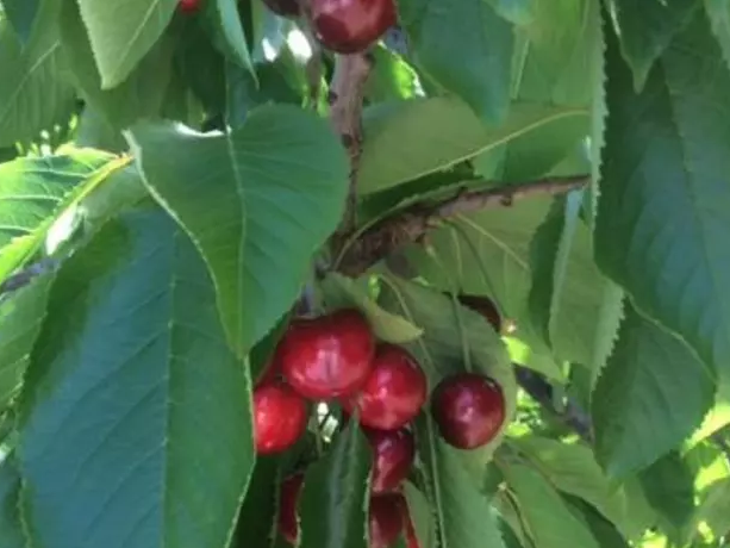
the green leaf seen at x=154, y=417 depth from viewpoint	401 mm
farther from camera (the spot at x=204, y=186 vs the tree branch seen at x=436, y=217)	the tree branch seen at x=436, y=217
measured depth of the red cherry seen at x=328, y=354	498 mm
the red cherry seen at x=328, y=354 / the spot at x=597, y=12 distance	110 mm
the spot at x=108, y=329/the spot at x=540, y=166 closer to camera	the spot at x=108, y=329
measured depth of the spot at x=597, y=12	451 mm
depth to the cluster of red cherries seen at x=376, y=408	519 mm
